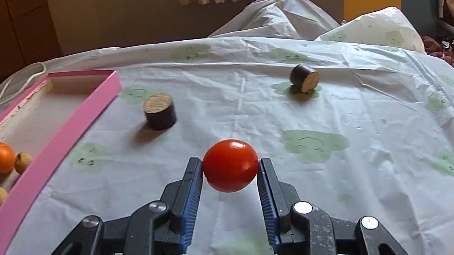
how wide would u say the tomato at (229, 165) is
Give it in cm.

I'd estimate 3.0 centimeters.

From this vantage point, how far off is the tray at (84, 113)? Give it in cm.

That's 22.7 centimeters.

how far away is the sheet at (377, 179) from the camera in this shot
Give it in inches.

Depth: 6.5 inches.

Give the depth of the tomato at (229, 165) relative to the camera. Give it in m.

0.112 meters or so.

